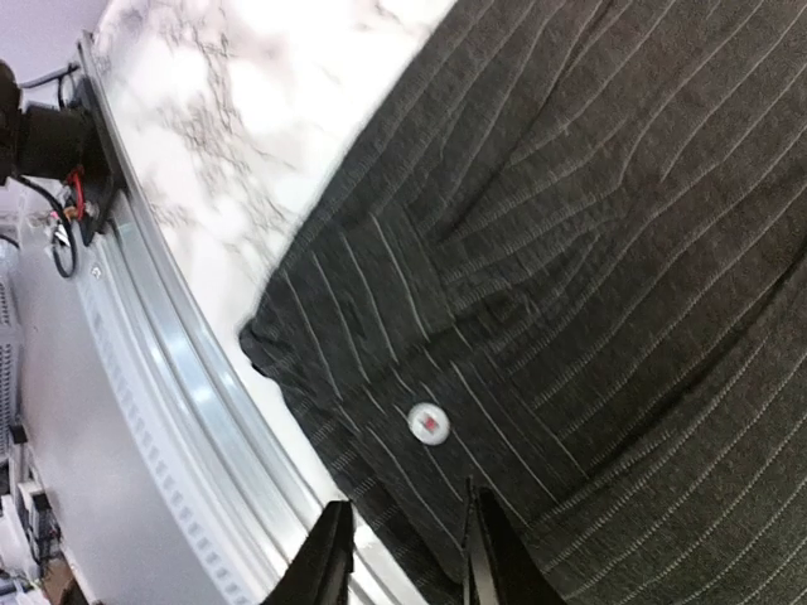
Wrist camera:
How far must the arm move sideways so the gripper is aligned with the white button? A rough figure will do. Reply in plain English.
Around 10 mm right.

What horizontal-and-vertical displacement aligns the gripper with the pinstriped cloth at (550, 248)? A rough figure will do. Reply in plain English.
The offset is 41 mm right and 51 mm up.

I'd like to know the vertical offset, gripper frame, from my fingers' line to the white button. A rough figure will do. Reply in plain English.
Moving 3 mm up aligns it.

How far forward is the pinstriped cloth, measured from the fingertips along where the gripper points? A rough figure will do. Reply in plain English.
About 44 mm.

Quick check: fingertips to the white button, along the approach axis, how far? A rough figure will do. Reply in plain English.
Approx. 31 mm.

